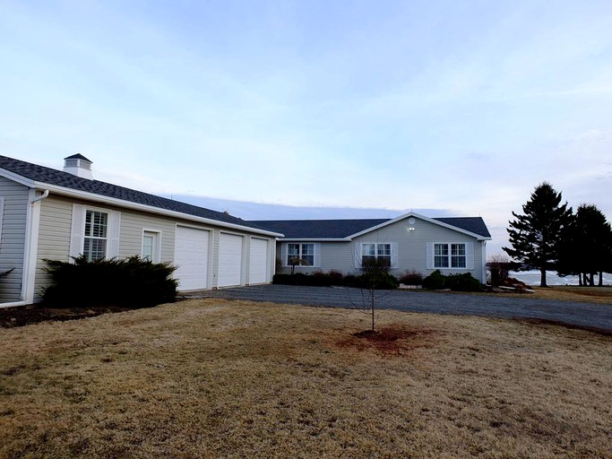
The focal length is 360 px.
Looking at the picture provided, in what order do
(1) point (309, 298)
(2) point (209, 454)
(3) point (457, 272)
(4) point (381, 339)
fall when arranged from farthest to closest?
(3) point (457, 272), (1) point (309, 298), (4) point (381, 339), (2) point (209, 454)

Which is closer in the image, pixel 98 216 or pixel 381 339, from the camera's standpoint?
pixel 381 339

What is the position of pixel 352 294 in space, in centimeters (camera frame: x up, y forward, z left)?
(-283, 1584, -203)

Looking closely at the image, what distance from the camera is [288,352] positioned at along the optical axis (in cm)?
551

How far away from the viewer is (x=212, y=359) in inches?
200

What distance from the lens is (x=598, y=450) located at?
2.92 meters

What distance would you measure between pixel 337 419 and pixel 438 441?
879 mm

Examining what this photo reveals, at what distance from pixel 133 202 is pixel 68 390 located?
8643mm

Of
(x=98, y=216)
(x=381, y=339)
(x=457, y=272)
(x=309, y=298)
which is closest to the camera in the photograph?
(x=381, y=339)

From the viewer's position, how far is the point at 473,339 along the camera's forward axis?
679 cm

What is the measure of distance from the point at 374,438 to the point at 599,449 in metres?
1.80

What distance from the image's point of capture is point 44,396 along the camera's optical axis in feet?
11.9

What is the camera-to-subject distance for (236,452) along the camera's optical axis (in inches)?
108

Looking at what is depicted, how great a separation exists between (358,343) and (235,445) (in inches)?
145

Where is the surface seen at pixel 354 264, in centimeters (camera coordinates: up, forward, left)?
(-225, 2311, -308)

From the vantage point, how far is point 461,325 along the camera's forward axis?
8.09 m

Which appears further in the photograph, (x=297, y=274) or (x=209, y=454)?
(x=297, y=274)

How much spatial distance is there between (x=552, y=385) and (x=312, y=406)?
3.04m

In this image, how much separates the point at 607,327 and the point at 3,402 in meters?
11.2

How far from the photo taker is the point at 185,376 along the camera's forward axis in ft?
14.4

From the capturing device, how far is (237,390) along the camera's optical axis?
397 cm

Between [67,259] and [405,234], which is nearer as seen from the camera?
[67,259]

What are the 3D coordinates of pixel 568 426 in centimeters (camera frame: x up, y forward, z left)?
(-181, 335, -242)
